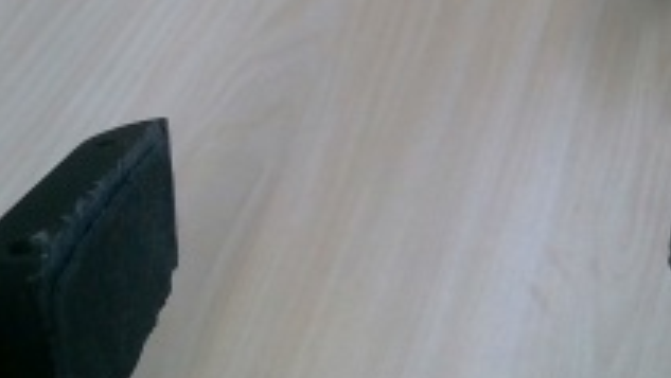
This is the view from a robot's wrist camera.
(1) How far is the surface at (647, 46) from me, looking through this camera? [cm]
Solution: 35.3 centimetres
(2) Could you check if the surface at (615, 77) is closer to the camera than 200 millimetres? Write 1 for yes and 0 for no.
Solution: 0
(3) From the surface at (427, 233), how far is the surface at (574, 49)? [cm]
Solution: 13.2 centimetres
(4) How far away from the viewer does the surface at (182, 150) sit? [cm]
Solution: 28.9 centimetres
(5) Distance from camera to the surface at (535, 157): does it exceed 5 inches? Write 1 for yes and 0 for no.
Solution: 1
